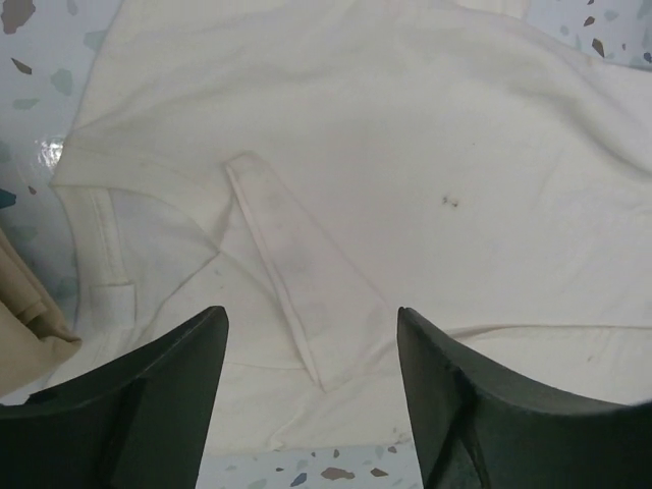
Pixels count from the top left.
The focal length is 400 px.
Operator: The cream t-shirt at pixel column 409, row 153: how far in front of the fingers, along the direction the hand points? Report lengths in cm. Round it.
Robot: roughly 16 cm
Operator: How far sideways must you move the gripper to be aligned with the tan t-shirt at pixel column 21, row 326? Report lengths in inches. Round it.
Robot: left 5 in
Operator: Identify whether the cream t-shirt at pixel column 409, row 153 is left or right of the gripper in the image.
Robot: right
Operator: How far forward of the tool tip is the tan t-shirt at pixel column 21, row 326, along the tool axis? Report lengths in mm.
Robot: roughly 17 mm
